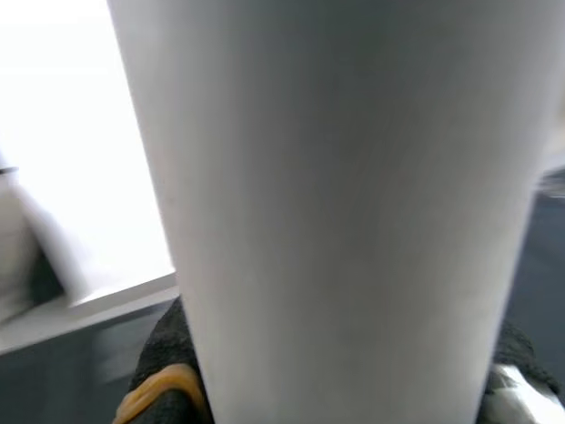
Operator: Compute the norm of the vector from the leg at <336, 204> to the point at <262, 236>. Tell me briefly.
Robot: Approximately 1.2 cm.
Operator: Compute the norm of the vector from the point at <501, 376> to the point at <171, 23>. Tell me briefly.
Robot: Approximately 7.8 cm.
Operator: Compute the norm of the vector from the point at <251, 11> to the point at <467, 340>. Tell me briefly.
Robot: Approximately 6.0 cm.
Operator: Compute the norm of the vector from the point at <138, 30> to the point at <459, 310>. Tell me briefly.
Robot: Approximately 6.3 cm.
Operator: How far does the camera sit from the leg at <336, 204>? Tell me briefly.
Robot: About 5.1 cm from the camera.
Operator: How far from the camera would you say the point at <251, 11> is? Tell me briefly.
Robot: Somewhere near 4.3 cm.
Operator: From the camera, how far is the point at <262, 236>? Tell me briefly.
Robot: Around 5.4 cm.
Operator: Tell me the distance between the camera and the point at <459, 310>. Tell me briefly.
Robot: About 5.9 cm.
